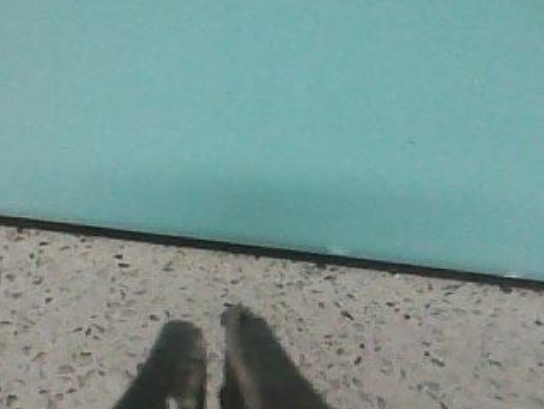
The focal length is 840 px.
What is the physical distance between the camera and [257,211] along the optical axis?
7.65 inches

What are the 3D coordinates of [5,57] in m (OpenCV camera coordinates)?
(-0.054, -0.030, 0.167)

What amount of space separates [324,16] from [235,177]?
4.4cm

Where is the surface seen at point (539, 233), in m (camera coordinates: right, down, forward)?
(0.061, 0.007, 0.198)

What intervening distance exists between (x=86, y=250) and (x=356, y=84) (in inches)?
2.97

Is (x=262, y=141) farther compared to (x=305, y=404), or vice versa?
(x=262, y=141)

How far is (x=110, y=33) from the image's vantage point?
0.536 ft

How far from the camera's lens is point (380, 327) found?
193 millimetres

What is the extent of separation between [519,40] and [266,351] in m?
0.09

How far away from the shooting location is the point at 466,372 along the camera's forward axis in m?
0.19

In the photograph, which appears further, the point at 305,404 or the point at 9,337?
the point at 9,337

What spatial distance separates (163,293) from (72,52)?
5.8cm

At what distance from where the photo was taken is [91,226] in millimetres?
205

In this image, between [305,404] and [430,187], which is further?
[430,187]

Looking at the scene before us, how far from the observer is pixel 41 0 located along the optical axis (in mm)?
159

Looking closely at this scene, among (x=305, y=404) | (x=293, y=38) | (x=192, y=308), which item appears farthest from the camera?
(x=192, y=308)

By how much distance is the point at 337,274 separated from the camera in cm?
20.5

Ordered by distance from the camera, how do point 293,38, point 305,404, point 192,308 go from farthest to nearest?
point 192,308
point 293,38
point 305,404

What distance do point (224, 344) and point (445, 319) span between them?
4.19 inches

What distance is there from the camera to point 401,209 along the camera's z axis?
0.634 feet

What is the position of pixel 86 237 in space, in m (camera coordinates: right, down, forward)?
(-0.045, 0.008, 0.202)

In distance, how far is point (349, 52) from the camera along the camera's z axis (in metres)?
0.17
